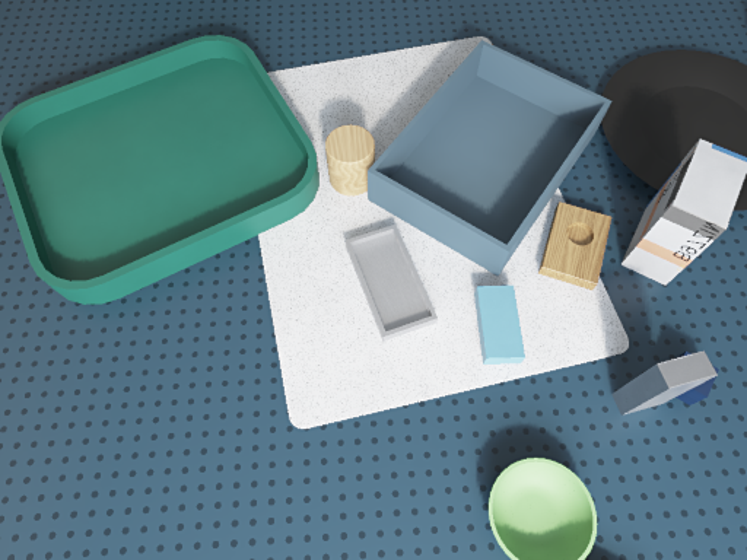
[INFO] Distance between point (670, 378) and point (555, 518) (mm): 152
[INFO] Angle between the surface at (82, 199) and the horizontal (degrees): 0
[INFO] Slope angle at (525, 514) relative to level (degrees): 0
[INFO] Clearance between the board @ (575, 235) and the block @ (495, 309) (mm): 38
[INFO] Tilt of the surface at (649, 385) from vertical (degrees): 0
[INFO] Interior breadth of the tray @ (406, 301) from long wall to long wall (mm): 48
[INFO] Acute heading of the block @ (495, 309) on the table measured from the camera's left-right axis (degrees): 88
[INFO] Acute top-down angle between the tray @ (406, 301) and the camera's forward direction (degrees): 20
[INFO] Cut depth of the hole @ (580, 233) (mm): 8
